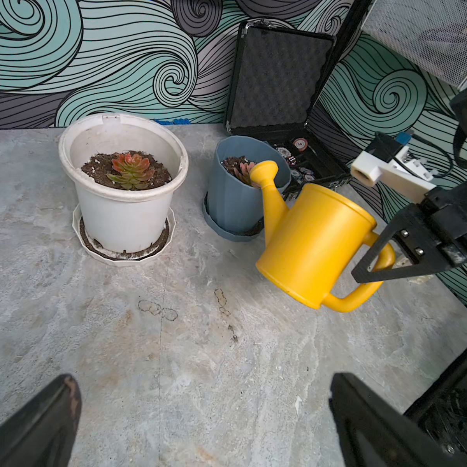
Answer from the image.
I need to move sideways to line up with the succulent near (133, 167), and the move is four inches left.
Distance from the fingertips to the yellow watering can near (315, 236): ten inches.
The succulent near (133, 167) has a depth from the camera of fifteen inches.
